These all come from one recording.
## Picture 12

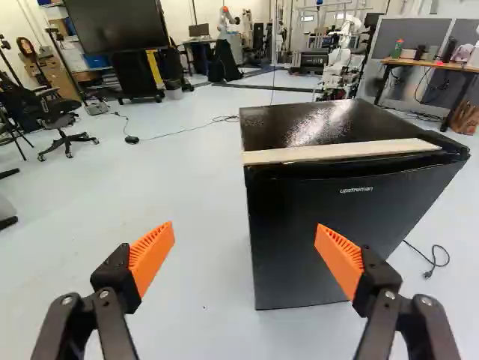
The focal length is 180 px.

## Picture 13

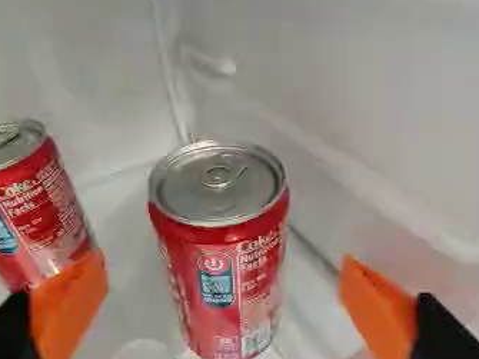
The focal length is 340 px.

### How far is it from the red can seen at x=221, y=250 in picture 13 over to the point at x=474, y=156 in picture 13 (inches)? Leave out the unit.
3.7

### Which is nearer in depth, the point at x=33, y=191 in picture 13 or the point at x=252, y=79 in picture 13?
point at x=33, y=191 in picture 13

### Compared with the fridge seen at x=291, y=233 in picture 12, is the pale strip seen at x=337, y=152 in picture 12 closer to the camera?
Yes.

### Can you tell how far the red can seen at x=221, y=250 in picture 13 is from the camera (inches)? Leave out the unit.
4.7

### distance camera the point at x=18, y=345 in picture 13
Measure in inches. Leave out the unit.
4.2

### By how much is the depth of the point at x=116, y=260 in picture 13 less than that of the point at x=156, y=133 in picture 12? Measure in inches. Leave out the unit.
92.8

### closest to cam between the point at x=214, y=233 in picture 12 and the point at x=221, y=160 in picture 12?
point at x=214, y=233 in picture 12

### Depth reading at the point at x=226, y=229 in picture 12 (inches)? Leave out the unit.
48.4

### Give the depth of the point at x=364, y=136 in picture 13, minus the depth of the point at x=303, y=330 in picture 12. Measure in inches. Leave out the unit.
-24.1

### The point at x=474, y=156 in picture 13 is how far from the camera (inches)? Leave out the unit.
4.8

